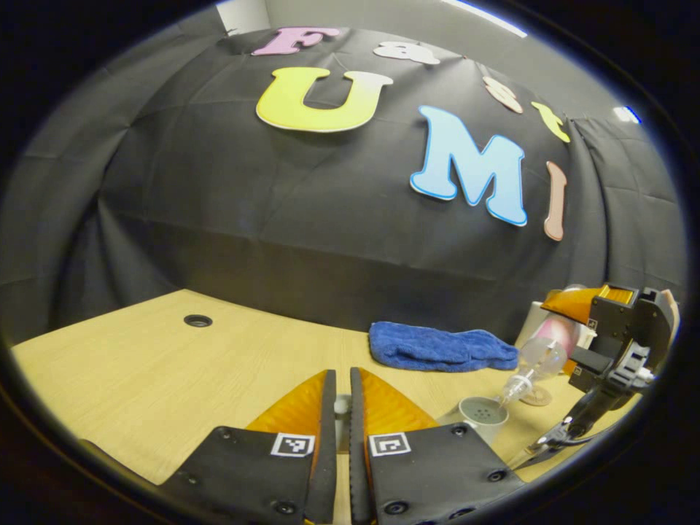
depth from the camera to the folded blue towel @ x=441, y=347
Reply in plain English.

The distance between the lens and the folded blue towel @ x=441, y=347 is 44.1 centimeters.

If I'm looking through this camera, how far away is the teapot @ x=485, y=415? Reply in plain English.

From the lens, the teapot @ x=485, y=415 is about 17.5 centimeters away.

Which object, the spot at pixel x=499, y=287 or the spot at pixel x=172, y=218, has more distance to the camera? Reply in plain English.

For the spot at pixel x=499, y=287 versus the spot at pixel x=172, y=218, the deeper object is the spot at pixel x=499, y=287.

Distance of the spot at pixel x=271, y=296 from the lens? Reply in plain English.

The z-distance from the camera to the spot at pixel x=271, y=296 is 54.0 centimeters.

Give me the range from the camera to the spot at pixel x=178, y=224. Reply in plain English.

The z-distance from the camera to the spot at pixel x=178, y=224 is 48.2 centimeters.

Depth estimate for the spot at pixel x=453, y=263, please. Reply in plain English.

Looking through the camera, the spot at pixel x=453, y=263 is about 55.3 centimeters away.

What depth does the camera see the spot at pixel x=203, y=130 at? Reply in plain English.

From the viewpoint of this photo, the spot at pixel x=203, y=130 is 46.0 centimeters away.

